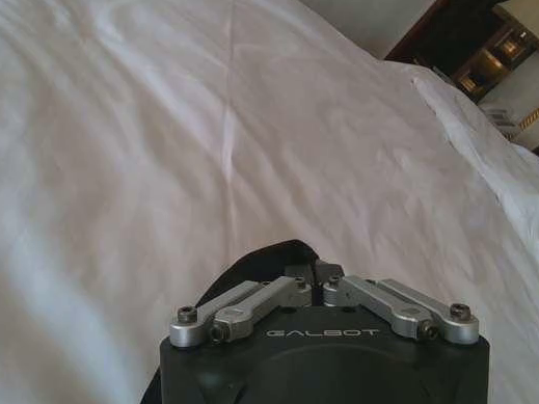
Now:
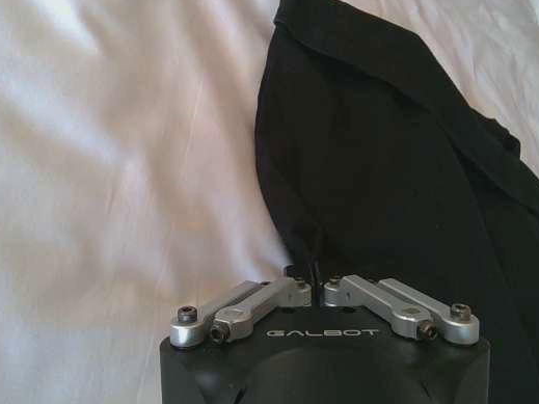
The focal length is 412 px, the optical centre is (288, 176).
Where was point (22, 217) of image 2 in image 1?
out of view
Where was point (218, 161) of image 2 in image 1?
out of view
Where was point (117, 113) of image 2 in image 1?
out of view
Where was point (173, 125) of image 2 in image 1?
out of view
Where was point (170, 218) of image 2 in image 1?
out of view
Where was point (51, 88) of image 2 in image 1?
out of view
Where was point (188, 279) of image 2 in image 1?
out of view
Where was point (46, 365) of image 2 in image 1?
out of view
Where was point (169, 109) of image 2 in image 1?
out of view
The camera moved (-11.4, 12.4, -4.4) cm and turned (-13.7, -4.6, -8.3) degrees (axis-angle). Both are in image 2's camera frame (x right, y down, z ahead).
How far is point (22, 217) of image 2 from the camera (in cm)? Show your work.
In image 1: out of view, so can't triangulate
Depth by eye: about 14.3 cm
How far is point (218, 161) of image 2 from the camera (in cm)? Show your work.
In image 1: out of view, so can't triangulate
Depth by eye: about 21.6 cm
